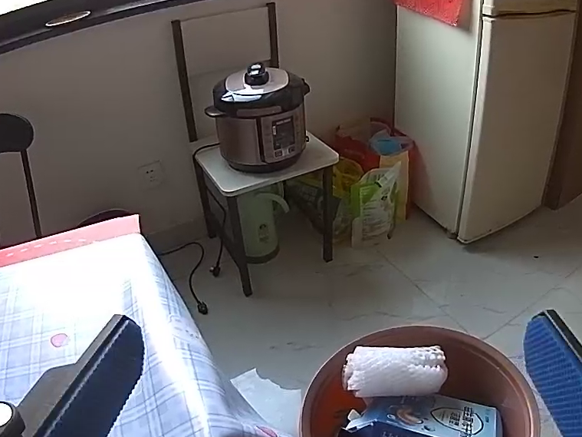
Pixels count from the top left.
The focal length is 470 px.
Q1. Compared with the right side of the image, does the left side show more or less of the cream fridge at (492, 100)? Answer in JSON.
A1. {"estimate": "less"}

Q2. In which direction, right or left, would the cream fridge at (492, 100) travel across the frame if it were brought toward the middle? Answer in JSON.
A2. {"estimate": "left"}

